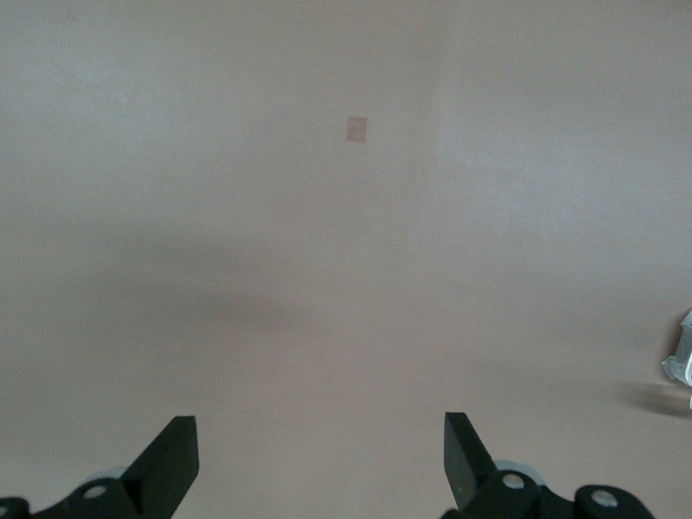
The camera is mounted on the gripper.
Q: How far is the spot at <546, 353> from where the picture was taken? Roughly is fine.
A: around 56 cm
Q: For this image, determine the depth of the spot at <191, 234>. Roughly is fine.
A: around 55 cm
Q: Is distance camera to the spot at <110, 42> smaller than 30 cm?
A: no
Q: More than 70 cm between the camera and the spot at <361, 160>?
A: no
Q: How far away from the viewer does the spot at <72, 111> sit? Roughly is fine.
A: around 53 cm
